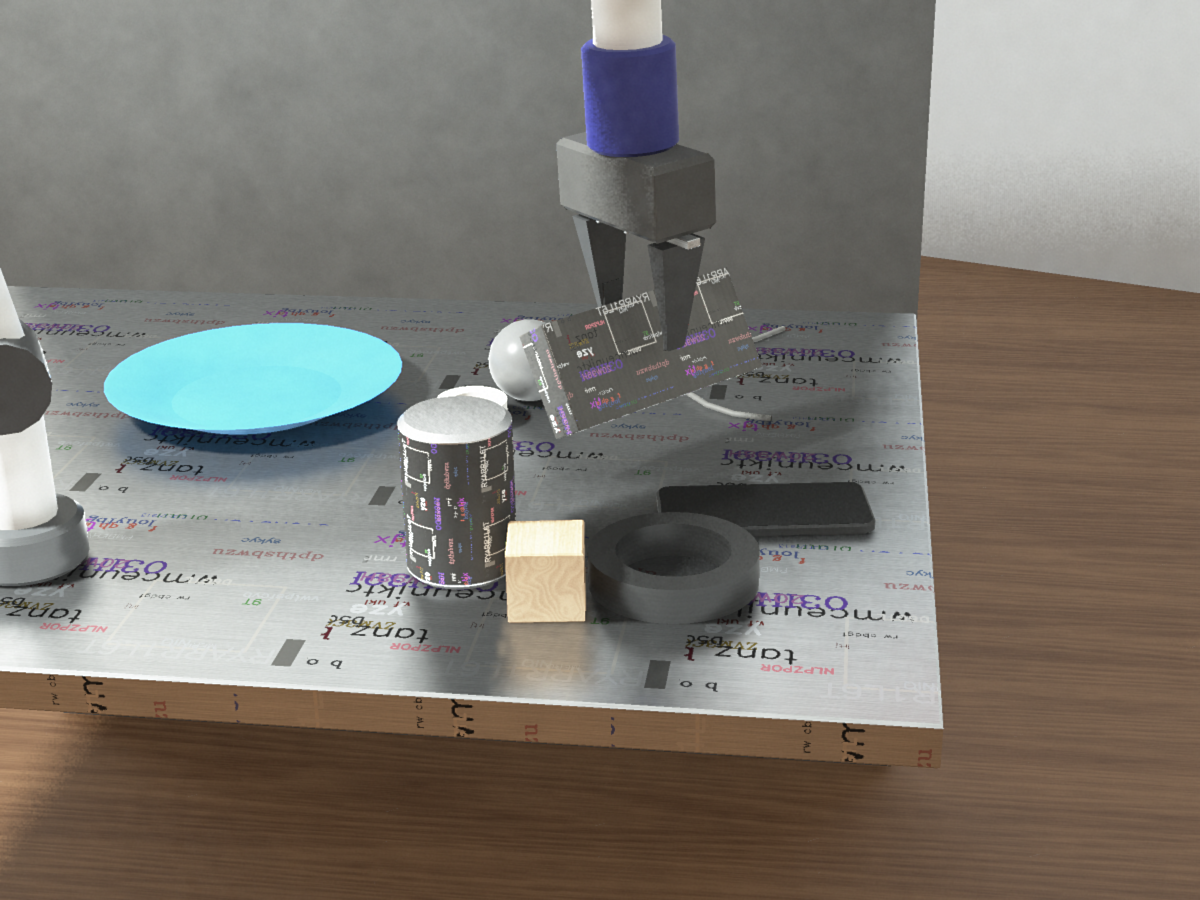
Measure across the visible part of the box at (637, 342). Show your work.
Real span ≈ 8.0 cm
Opposite edges: (622, 300), (659, 403)
Apparent span = √((659 − 622)² + (403 − 300)²) = 109 px
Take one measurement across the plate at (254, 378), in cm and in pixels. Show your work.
Real span ≈ 23.9 cm
Opposite edges: (104, 392), (400, 365)
Apparent span = √((400 − 104)² + (392 − 365)²) = 297 px
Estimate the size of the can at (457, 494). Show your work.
Real span ≈ 12.6 cm
Opposite edges: (453, 396), (461, 588)
Apparent span = √((461 − 453)² + (588 − 396)²) = 192 px
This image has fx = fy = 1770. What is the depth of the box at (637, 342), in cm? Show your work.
Depth = focal length × real span / apparent span = 1770 × 8.0 / 109 = 129.9 cm
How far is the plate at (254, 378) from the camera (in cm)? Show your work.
Depth = focal length × real span / apparent span = 1770 × 23.9 / 297 = 142.4 cm
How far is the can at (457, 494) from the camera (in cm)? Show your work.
Depth = focal length × real span / apparent span = 1770 × 12.6 / 192 = 116.2 cm
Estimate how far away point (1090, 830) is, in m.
1.960
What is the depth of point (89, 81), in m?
1.881
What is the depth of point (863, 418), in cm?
140.8
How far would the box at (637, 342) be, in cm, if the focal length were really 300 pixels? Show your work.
Depth = focal length × real span / apparent span = 300 × 8.0 / 109 = 22.0 cm
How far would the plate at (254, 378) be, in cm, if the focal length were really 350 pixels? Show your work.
Depth = focal length × real span / apparent span = 350 × 23.9 / 297 = 28.2 cm
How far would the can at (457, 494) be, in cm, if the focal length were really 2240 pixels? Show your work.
Depth = focal length × real span / apparent span = 2240 × 12.6 / 192 = 147.0 cm
